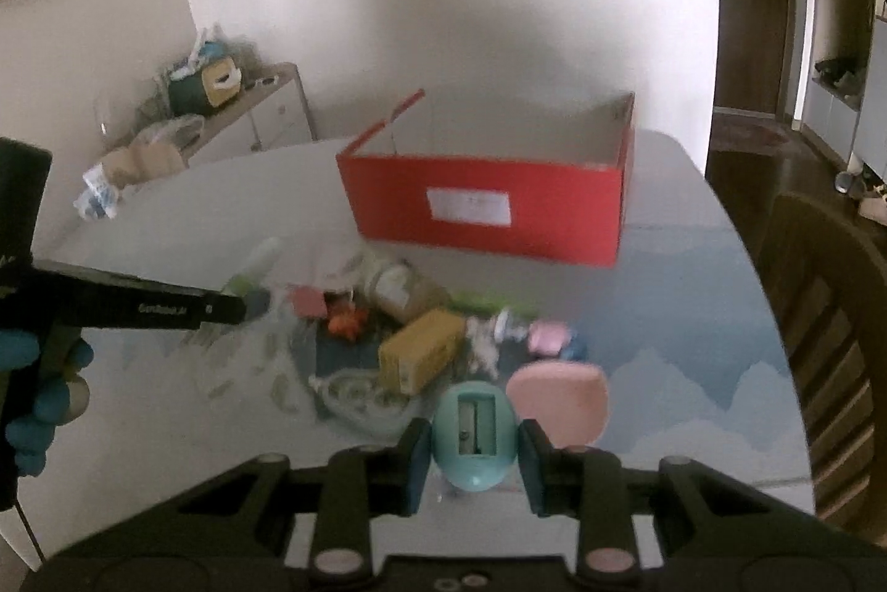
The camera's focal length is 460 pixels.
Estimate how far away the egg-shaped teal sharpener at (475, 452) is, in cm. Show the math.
Actual span ≈ 3.6 cm
Opposite edges: (475, 380), (475, 492)
Span in the image = 492 - 380 = 112 px
Depth = focal length × actual span / span in the image = 460 × 3.6 / 112 = 14.8 cm
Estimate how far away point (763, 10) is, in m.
1.86
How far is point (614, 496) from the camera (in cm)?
8.3
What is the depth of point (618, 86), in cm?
114.4
